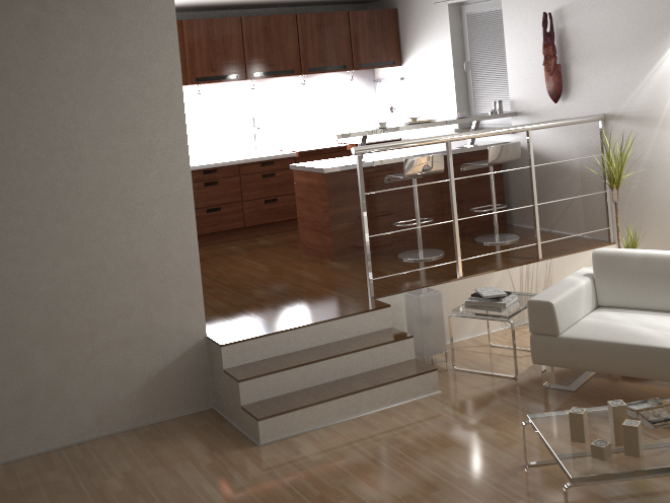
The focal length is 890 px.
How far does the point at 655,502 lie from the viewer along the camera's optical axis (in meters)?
4.16

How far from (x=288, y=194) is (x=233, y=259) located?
1351 millimetres

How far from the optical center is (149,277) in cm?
550

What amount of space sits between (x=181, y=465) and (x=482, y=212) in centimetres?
416

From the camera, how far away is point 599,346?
5.18 metres

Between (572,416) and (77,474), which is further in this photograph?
(77,474)

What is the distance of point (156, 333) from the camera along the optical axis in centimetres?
558

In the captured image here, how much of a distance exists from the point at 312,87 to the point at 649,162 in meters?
4.17

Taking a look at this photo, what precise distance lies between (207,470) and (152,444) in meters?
0.55

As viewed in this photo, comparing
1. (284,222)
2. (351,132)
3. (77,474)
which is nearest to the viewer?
(77,474)

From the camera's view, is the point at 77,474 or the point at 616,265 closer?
the point at 77,474

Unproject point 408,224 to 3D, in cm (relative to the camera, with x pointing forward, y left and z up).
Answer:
(738, -61, 23)

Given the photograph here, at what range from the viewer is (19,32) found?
494cm

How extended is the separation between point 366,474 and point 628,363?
1.60m

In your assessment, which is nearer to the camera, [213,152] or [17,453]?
[17,453]

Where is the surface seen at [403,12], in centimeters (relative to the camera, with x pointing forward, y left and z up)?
(936, -75, 257)

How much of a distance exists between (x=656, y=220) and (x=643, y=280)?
146cm

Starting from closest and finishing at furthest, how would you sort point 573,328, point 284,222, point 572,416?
point 572,416 < point 573,328 < point 284,222

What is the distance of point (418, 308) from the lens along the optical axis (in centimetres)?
610

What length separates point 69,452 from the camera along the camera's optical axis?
5.32 metres

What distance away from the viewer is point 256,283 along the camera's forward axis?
7.02 meters

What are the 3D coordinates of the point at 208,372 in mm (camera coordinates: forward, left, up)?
(5773, 796, -745)

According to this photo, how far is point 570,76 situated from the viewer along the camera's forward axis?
7.34 meters
